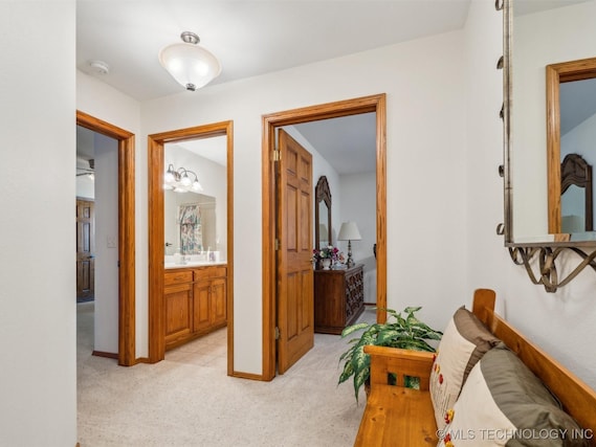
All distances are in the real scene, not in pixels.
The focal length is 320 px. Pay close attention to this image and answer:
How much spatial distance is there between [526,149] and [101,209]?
340 centimetres

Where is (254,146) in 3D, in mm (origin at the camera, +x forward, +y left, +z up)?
(2601, 357, 626)

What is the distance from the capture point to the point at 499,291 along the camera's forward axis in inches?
55.1

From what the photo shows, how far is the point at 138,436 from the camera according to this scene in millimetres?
1798

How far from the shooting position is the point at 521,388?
2.14ft

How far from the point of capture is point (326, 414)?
204 centimetres

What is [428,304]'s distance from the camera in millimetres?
2098

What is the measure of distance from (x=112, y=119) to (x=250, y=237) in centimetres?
157

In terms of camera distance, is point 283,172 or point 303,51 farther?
point 283,172

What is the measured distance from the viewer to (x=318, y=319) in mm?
3941

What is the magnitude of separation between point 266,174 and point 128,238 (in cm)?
140

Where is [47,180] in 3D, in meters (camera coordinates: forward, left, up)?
(1.29, 1.02, 0.17)

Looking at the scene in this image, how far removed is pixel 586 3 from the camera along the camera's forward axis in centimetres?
71

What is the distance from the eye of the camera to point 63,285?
139 cm

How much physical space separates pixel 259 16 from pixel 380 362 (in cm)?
201

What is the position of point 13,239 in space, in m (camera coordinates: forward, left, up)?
(1.11, 1.00, -0.05)

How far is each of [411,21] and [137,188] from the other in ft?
8.32

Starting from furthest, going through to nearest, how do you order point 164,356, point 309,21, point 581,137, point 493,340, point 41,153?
point 164,356, point 309,21, point 41,153, point 493,340, point 581,137

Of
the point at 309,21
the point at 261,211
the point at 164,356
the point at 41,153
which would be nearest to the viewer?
the point at 41,153

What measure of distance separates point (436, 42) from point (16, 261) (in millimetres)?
2514

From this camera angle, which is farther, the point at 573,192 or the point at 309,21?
the point at 309,21

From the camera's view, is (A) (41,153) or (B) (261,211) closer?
(A) (41,153)

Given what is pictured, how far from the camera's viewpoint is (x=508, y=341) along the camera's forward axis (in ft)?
3.33
